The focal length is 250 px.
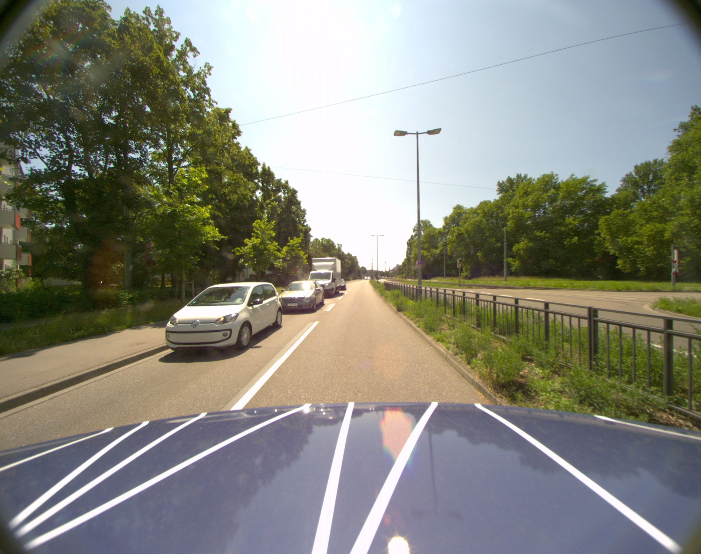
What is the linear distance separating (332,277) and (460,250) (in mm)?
56197

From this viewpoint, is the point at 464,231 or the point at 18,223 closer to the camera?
the point at 18,223

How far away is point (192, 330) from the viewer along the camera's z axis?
15.9 ft

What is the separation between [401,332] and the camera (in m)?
7.29

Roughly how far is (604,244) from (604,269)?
6.90 metres

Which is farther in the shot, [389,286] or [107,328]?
[389,286]

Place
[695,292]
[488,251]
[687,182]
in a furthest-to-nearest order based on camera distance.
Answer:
[488,251] → [687,182] → [695,292]

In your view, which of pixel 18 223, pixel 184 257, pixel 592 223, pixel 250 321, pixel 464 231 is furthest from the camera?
pixel 464 231

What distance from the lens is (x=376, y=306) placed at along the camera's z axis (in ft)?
44.3

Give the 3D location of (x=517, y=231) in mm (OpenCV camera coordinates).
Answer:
(39505, -11486, 58786)

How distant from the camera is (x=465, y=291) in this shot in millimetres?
24336

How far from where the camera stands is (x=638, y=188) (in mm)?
66759

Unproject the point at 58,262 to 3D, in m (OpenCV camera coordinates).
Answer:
(-57.06, -3.40, 47.79)

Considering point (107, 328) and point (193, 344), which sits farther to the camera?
point (107, 328)

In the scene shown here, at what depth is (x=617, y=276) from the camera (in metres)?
46.0

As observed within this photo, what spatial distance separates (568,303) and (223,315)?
16.9 meters

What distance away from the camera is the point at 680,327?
7818mm

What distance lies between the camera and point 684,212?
2863 cm

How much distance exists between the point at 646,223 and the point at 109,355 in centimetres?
5707

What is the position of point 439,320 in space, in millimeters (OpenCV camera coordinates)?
(2615, 1218, 7371)

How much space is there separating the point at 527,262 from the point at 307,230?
159ft

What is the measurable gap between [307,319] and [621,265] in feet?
172

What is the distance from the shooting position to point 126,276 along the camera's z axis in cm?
1449
